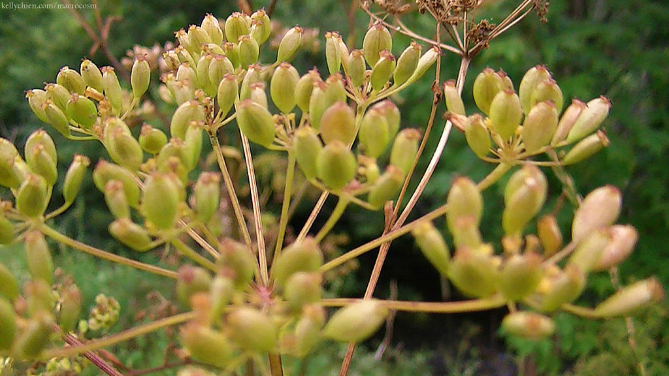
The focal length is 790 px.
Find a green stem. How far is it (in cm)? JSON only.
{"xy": [104, 253], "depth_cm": 7.9}
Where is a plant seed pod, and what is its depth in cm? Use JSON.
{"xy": [631, 299], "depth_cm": 7.0}
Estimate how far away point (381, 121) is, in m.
0.081
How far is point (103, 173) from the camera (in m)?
0.079
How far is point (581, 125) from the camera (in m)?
0.090
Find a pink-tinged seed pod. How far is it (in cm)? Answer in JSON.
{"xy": [356, 321], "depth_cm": 6.9}
